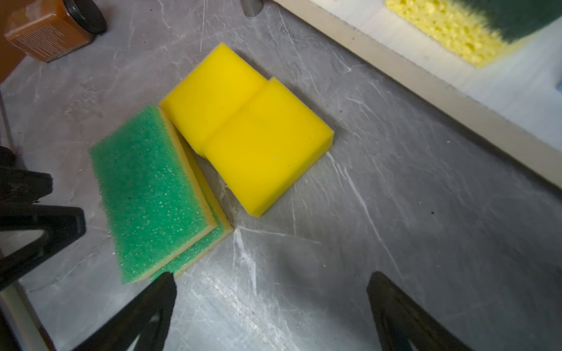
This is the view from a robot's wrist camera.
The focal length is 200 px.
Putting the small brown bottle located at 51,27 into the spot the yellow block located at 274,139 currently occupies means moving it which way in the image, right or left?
right
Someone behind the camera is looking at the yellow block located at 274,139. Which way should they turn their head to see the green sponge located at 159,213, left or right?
left
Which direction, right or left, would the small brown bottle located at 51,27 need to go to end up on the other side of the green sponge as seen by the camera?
right
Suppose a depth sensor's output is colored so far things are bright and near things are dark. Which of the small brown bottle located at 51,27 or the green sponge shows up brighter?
the small brown bottle
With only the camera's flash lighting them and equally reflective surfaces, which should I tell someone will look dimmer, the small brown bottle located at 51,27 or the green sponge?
the small brown bottle
